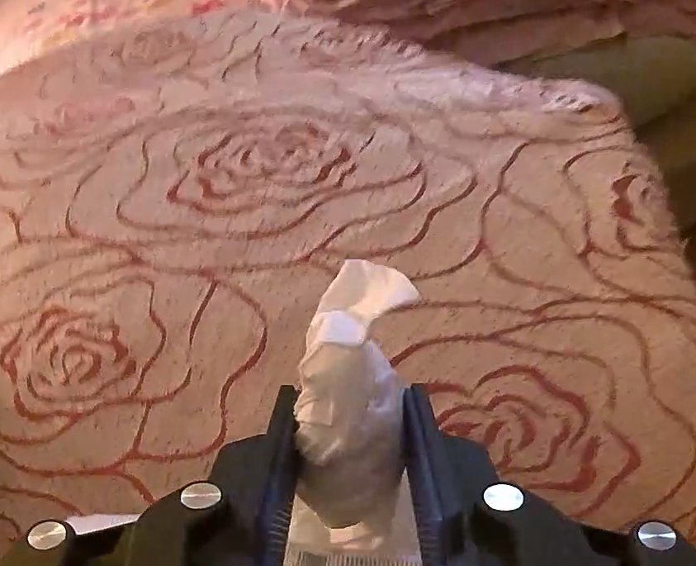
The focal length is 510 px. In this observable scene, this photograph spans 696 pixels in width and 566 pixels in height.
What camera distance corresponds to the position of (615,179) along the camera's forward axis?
0.207m

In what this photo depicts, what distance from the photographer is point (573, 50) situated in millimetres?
575

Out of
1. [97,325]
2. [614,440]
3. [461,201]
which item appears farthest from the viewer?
[461,201]

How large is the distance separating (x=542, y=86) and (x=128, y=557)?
27.6 centimetres

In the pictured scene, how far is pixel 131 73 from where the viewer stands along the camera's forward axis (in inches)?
12.29

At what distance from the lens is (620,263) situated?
18.1 centimetres

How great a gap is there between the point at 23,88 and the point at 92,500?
333 millimetres

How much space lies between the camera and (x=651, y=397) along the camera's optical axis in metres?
0.150

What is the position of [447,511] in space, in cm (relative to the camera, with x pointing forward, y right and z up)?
(7.6, 1.6, -3.7)

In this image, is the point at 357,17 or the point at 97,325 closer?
the point at 97,325

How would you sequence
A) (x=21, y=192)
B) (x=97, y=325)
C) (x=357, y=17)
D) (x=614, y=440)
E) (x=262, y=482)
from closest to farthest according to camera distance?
(x=262, y=482)
(x=614, y=440)
(x=97, y=325)
(x=21, y=192)
(x=357, y=17)

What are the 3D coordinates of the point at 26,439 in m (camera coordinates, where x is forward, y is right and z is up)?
(0.153, -0.118, -0.058)

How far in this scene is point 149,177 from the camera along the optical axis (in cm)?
22.3

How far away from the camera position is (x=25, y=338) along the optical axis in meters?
0.177

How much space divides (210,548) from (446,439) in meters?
0.050

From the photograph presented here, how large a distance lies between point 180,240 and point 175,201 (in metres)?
0.023

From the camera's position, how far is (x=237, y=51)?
0.313m

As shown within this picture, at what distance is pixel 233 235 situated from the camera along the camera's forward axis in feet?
0.655

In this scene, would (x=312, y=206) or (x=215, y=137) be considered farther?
(x=215, y=137)

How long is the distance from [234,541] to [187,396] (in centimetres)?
9.9

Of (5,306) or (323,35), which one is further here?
(323,35)

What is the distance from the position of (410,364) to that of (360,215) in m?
0.067

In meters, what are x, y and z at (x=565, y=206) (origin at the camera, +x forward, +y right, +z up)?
(0.199, 0.092, 0.032)
